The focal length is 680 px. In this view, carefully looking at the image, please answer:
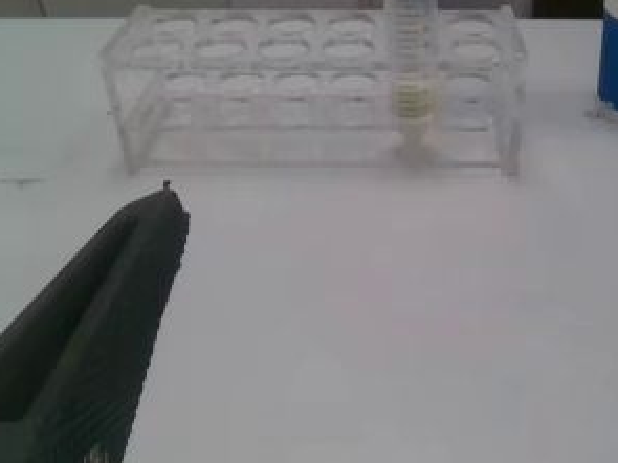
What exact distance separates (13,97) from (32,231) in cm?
17.6

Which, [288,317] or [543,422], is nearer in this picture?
[543,422]

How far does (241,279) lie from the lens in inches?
13.72

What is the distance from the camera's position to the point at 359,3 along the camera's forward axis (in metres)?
1.116

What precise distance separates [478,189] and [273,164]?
0.416 ft

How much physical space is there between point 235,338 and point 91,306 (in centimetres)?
22.5

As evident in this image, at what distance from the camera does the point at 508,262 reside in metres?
0.342

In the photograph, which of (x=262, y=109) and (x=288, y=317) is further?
(x=262, y=109)

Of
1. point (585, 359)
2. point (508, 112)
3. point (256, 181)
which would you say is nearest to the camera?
point (585, 359)

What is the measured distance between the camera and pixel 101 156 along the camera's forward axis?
0.455 meters

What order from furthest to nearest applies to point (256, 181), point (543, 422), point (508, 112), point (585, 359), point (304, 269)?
point (256, 181) → point (508, 112) → point (304, 269) → point (585, 359) → point (543, 422)

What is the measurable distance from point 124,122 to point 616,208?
28.9 cm

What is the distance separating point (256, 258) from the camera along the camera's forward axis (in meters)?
0.359

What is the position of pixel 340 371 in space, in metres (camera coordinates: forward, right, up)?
(0.296, 0.014, -0.061)

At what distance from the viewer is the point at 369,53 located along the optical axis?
0.405m

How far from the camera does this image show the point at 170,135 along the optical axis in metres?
0.434

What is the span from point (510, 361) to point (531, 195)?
0.129m

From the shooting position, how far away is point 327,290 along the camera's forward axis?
336 mm

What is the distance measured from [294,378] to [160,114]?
20.5 centimetres

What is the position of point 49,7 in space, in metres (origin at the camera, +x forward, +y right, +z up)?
(1.497, -0.535, 0.467)

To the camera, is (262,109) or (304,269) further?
(262,109)

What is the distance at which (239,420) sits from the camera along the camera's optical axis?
0.923 feet

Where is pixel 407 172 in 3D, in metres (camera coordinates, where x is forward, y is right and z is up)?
(0.413, 0.061, 0.036)
